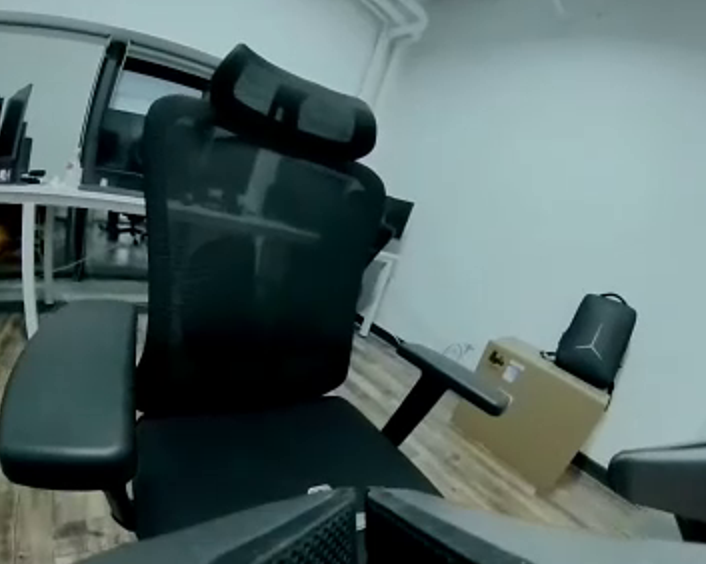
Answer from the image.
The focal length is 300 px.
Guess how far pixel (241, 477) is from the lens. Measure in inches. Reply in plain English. The distance from the camera to pixel (241, 477) is 14.9 in.
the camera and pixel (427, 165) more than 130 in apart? No.
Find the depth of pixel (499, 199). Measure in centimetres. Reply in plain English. The camera is separated from pixel (499, 199) by 187.9 cm.
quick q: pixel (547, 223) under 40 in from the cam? No.
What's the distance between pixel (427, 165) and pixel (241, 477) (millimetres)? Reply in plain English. The straight-line distance between pixel (427, 165) and pixel (241, 477) is 2396 mm.
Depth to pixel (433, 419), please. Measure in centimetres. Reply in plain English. The camera sees pixel (433, 419) at a depth of 150.1 cm.
